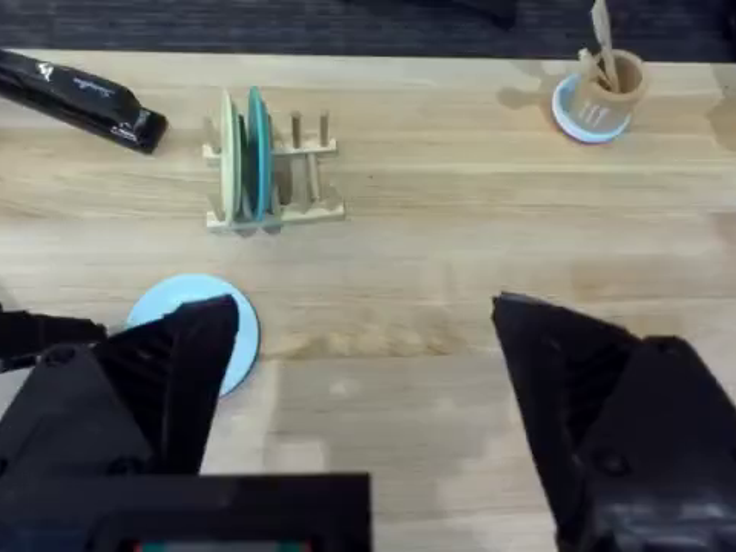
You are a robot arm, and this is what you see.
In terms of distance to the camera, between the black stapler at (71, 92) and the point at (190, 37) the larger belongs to the point at (190, 37).
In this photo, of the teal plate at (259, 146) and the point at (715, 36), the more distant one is the point at (715, 36).
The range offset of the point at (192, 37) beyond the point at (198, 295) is 104.6 centimetres.
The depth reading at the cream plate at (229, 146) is 44.3 centimetres.
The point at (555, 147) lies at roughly 58.2 centimetres from the camera.
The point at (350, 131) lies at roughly 56.3 centimetres from the camera.
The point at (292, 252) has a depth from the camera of 52.3 centimetres.
